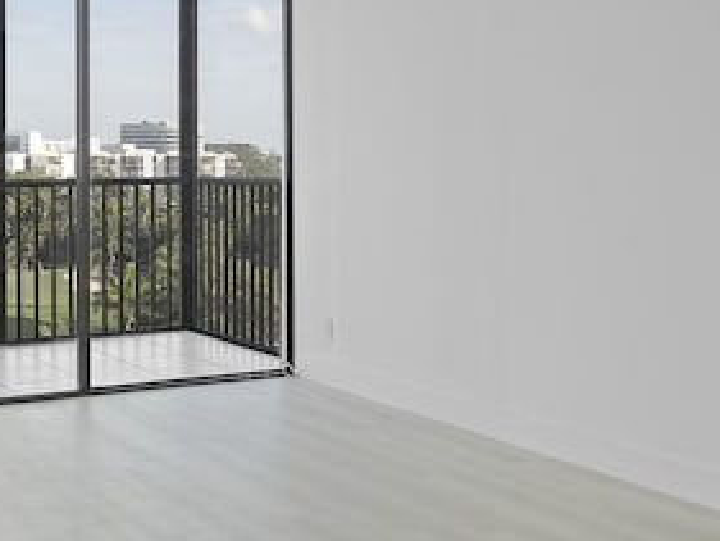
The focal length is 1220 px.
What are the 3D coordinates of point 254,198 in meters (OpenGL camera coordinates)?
(-0.55, 0.38, -6.37)

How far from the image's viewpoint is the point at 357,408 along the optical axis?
552 centimetres

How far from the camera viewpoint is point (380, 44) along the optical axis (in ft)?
18.5

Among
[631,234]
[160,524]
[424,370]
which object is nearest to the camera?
[160,524]

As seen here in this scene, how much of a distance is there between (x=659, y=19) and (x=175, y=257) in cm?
290

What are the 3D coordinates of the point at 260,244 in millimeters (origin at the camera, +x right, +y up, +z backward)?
(-529, 135, -6421)

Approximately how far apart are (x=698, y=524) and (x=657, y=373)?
23.5 inches

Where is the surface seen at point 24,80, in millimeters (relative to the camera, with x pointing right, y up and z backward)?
(-1560, 882, -5540)

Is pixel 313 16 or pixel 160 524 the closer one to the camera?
pixel 160 524

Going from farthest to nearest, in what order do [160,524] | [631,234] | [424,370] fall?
1. [424,370]
2. [631,234]
3. [160,524]

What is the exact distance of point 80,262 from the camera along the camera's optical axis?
5.68m

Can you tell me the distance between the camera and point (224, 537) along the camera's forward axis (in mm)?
3614

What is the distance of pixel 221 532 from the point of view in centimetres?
367

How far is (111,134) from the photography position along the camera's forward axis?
5.81m

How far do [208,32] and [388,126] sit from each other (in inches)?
47.1

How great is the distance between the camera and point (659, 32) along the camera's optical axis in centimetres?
423

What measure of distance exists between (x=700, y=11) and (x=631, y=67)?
1.14ft

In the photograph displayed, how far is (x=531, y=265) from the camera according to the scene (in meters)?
4.84

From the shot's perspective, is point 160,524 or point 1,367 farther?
point 1,367

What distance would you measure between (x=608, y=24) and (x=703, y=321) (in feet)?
3.63

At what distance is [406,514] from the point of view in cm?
391

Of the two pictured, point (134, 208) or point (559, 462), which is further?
point (134, 208)

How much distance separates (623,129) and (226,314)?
2665 mm
